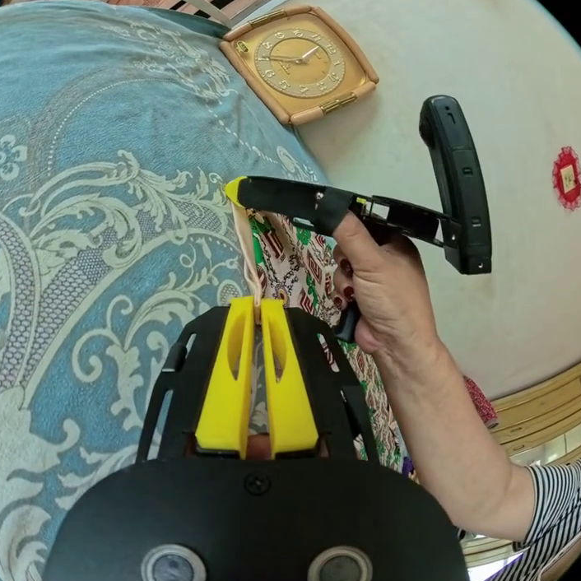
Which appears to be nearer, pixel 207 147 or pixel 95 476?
pixel 95 476

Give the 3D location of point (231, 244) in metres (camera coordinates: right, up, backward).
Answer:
(-0.053, 0.043, -0.204)

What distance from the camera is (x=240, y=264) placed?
0.677 ft

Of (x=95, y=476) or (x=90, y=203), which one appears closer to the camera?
(x=95, y=476)

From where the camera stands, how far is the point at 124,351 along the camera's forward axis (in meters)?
0.095

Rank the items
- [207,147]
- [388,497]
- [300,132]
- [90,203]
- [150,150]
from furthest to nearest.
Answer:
[300,132] → [207,147] → [150,150] → [90,203] → [388,497]

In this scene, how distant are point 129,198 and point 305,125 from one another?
769mm

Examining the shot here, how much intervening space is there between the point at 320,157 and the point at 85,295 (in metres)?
0.834

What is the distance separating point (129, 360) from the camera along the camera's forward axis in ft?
0.314

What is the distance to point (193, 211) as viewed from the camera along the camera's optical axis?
17.6 centimetres

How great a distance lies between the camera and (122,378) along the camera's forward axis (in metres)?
0.089

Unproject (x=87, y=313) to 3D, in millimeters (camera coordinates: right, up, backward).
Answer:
(-98, -10, -84)

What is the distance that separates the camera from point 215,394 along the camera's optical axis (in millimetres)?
69

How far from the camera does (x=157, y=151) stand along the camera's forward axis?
0.521ft

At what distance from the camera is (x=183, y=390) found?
68 mm

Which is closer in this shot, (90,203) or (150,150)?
(90,203)

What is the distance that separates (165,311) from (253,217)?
159mm

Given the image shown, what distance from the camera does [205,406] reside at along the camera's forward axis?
0.212 feet

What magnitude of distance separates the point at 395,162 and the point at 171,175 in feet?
2.601

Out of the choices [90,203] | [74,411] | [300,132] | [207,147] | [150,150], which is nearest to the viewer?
[74,411]

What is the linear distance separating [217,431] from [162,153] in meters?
0.214

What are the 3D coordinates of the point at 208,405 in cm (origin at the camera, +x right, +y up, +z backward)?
(-2.6, -3.7, -6.5)
